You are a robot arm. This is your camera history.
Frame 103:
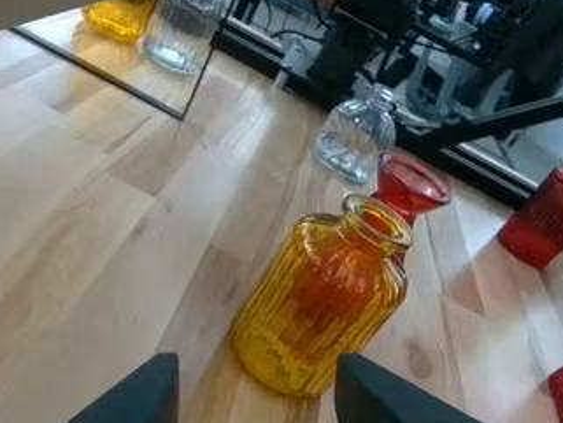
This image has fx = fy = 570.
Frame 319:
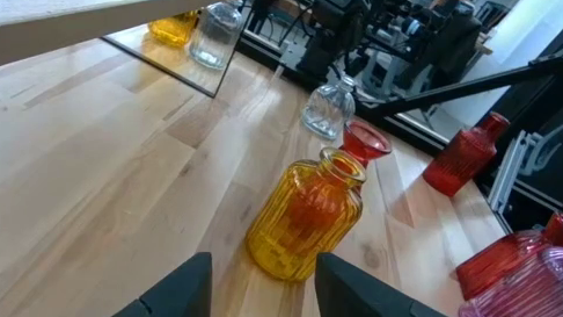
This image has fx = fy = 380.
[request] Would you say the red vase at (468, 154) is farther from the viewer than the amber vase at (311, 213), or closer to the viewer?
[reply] Farther.
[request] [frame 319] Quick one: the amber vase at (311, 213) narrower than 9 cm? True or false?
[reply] True.
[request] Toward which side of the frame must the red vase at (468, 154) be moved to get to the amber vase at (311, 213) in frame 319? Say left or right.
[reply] Left.
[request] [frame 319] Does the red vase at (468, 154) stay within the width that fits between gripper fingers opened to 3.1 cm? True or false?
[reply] False.
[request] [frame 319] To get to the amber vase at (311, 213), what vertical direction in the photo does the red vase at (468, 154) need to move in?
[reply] Down.
